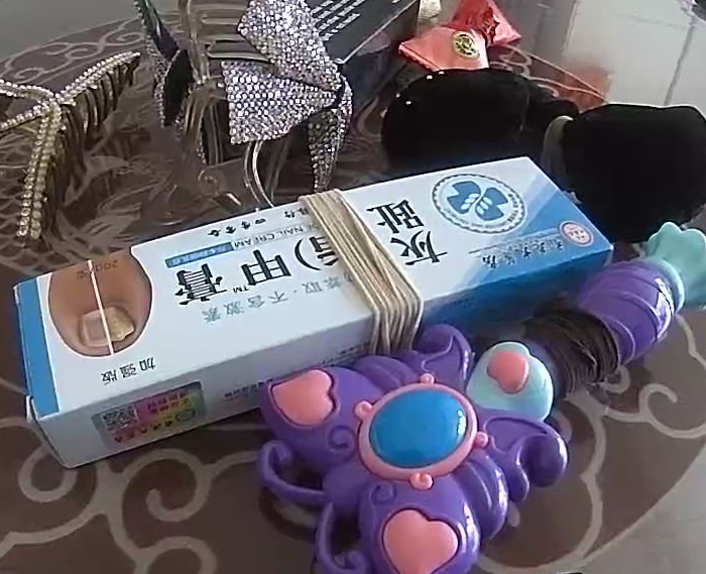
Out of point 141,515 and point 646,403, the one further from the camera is point 646,403.
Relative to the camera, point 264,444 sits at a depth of 131 mm.
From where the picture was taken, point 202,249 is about 137 mm away.
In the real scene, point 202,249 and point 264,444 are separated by 46 mm, point to point.
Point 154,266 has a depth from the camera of 132 mm.
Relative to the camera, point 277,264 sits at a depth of 135 mm.
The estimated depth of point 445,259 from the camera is 141 mm.
